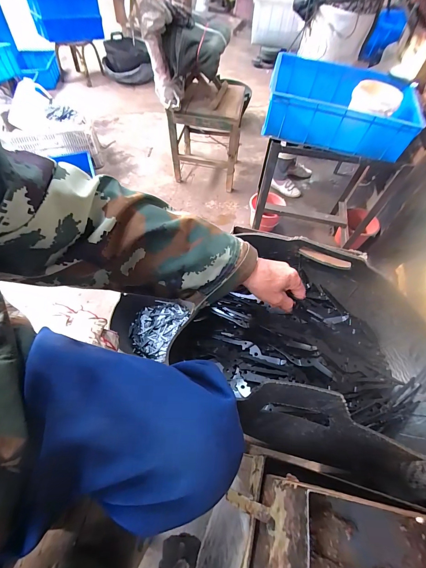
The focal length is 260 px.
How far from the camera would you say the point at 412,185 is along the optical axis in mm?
1294

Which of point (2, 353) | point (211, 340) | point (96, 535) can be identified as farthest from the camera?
point (96, 535)

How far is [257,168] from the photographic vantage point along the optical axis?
2.082 meters

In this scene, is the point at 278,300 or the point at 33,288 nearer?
the point at 278,300

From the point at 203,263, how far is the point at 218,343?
0.172 meters

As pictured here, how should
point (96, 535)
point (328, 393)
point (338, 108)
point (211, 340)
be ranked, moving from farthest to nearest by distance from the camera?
point (338, 108), point (96, 535), point (211, 340), point (328, 393)

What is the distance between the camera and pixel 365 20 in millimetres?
1138

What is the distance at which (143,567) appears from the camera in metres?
0.788

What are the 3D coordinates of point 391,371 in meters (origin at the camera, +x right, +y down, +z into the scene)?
(0.325, 0.161, 0.467)

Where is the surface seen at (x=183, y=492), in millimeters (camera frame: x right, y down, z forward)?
(-23, 167, 199)

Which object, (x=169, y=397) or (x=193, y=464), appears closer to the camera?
(x=193, y=464)

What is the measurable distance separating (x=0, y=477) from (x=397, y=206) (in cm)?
172.3

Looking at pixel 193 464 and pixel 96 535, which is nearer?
pixel 193 464

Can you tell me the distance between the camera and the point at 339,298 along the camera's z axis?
20.83 inches

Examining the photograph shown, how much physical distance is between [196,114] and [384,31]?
1031 millimetres

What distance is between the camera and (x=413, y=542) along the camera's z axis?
0.353m

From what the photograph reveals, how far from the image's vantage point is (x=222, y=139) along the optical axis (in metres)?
2.064

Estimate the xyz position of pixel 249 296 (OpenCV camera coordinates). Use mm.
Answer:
(76, 27, 534)

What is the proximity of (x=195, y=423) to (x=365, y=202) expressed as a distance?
203.4cm

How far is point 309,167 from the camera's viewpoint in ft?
7.493

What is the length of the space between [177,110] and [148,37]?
32.5 centimetres

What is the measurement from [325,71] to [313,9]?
1.080 ft

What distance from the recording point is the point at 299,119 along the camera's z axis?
3.184 feet
